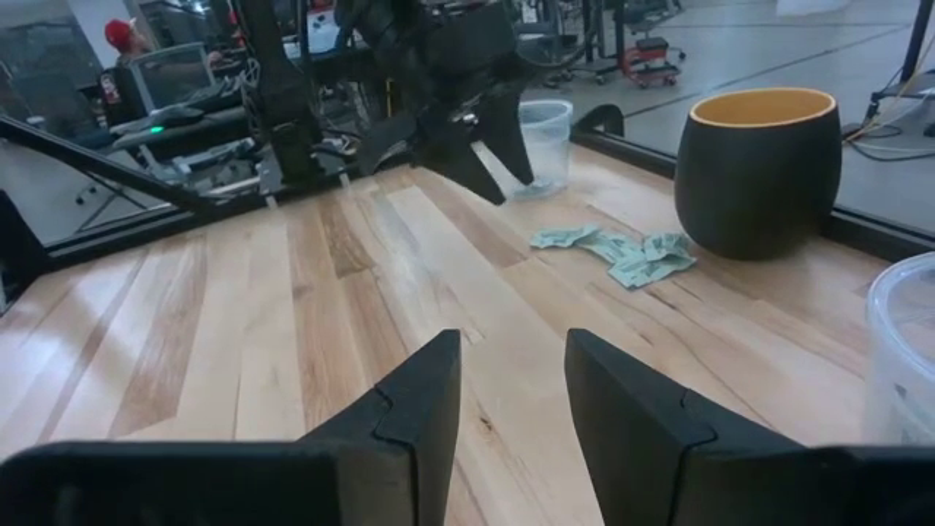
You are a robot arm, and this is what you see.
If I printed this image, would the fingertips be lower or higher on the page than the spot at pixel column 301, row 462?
Higher

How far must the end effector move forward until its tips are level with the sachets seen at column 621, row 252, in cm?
About 28.1 centimetres

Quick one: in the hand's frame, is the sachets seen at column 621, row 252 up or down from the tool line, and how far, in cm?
Down: 7.3 centimetres

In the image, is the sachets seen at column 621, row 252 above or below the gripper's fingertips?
Above

